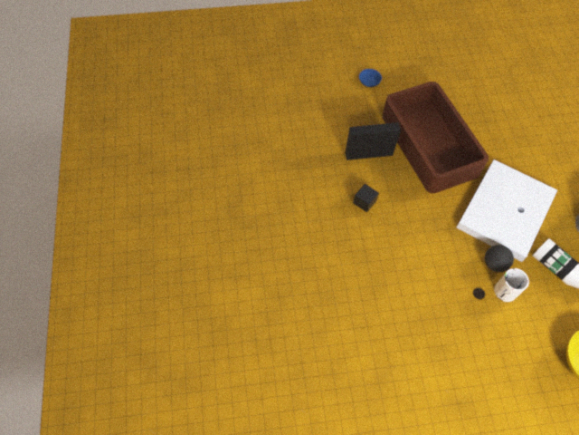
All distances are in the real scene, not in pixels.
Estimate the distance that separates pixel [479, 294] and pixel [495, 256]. 3.0 inches.
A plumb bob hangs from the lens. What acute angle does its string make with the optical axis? 29°.
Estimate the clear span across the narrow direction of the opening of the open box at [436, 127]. 4.4 inches.
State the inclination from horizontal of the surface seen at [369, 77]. 2°.
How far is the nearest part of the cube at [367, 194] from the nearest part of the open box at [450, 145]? 4.3 inches.
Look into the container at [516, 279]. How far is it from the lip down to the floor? 2.1 inches.
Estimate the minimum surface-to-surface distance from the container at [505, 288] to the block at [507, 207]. 2.2 inches.
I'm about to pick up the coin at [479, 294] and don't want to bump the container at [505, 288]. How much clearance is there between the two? 0.8 inches.
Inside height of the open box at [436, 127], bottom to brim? 2.0 inches.
